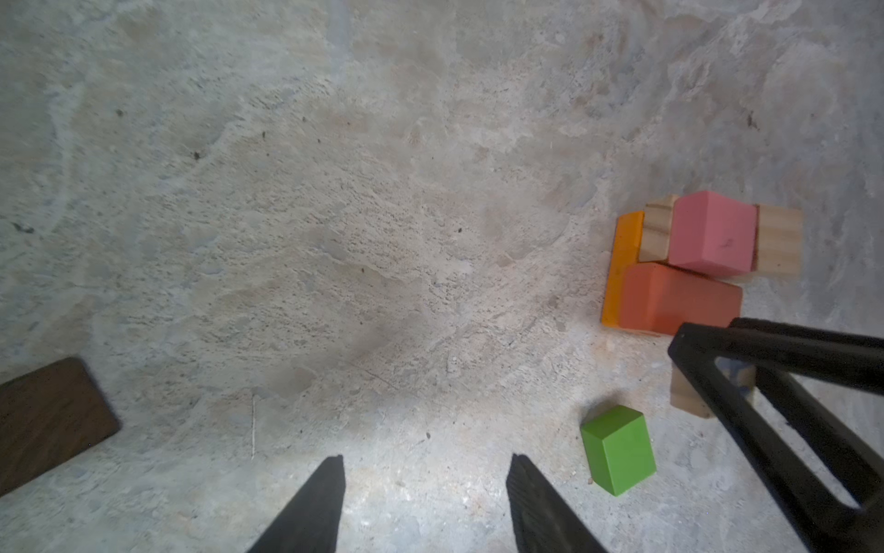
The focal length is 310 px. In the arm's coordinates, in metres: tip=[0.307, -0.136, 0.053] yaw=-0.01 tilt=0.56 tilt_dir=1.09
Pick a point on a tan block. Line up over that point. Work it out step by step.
Tan block: pixel (658, 210)
Spot straight below the gripper: (395, 417)
Error right in the picture ≈ 0.127 m
Error up in the picture ≈ 0.091 m
Picture right, in the arm's axes = (cos(yaw), sin(yaw)) = (cos(-0.01), sin(-0.01)) = (1.000, -0.010)
Picture up, in the arm's axes = (-sin(yaw), cos(yaw)) = (0.010, 1.000)
Move = error right × picture right + error up × picture up = 0.127 × (1.000, -0.010) + 0.091 × (0.010, 1.000) = (0.128, 0.090) m
Goal = tip + move = (0.307, -0.136) + (0.128, 0.090) = (0.435, -0.046) m
Distance to move = √(0.128² + 0.090²) = 0.156 m
Lined up before moving (within 0.02 m)? 0.156 ≥ 0.02, so no
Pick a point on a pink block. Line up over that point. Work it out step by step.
Pink block: pixel (713, 221)
Spot straight below the gripper: (395, 417)
Error right in the picture ≈ 0.129 m
Error up in the picture ≈ 0.080 m
Picture right, in the arm's axes = (cos(yaw), sin(yaw)) = (cos(-0.01), sin(-0.01)) = (1.000, -0.010)
Picture up, in the arm's axes = (-sin(yaw), cos(yaw)) = (0.010, 1.000)
Move = error right × picture right + error up × picture up = 0.129 × (1.000, -0.010) + 0.080 × (0.010, 1.000) = (0.130, 0.079) m
Goal = tip + move = (0.307, -0.136) + (0.130, 0.079) = (0.437, -0.057) m
Distance to move = √(0.130² + 0.079²) = 0.152 m
Lined up before moving (within 0.02 m)? 0.152 ≥ 0.02, so no
